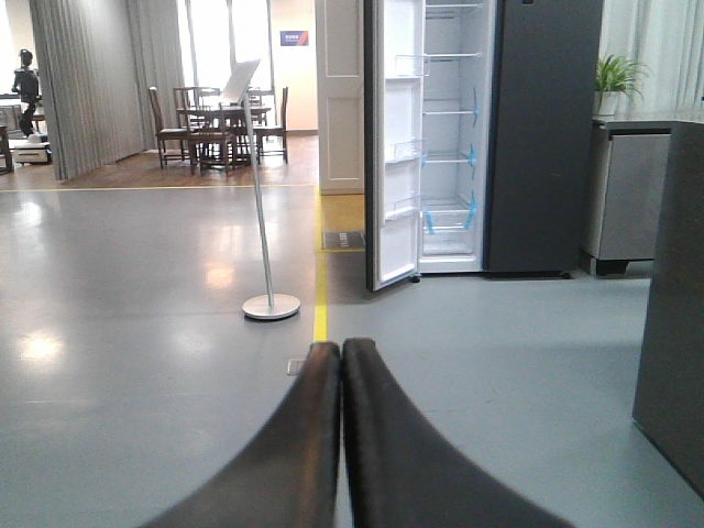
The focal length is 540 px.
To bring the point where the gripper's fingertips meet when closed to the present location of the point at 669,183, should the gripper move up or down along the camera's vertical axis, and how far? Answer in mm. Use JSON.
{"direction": "up", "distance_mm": 176}

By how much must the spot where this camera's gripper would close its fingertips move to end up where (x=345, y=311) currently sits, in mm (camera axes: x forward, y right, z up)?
(2363, 32, -302)

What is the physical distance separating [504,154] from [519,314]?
80.1cm

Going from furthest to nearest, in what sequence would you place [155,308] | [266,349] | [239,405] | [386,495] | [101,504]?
[155,308]
[266,349]
[239,405]
[101,504]
[386,495]

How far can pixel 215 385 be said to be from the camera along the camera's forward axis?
6.244ft

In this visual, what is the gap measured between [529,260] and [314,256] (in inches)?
48.87

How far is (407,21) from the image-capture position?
240.6cm

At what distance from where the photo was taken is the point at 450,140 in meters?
3.184

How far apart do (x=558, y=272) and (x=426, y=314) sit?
906 mm

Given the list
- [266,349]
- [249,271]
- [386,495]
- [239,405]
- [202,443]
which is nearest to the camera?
[386,495]

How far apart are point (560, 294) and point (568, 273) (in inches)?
12.64

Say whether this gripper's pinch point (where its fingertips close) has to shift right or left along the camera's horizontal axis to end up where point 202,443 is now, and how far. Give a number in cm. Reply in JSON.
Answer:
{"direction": "left", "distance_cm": 39.5}

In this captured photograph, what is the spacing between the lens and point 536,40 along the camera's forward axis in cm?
254.7

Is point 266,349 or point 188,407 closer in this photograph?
point 188,407

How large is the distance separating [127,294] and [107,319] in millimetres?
314

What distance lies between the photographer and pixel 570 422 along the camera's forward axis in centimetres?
163.7

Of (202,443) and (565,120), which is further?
(565,120)

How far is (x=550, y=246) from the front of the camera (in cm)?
282.9

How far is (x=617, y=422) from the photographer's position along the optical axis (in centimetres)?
163.1

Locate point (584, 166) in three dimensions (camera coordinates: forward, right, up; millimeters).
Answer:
(2719, 1220, 361)

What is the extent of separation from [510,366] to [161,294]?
174.2cm

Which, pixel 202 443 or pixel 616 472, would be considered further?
pixel 202 443

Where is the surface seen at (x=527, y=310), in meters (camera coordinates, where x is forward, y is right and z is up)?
(2.433, 0.840, -0.319)

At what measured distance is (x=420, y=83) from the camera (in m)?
2.528

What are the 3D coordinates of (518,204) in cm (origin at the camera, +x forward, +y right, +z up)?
(276.0, 90.9, 17.8)

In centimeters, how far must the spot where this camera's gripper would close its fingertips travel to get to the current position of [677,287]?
157.0

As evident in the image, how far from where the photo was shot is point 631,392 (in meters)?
1.789
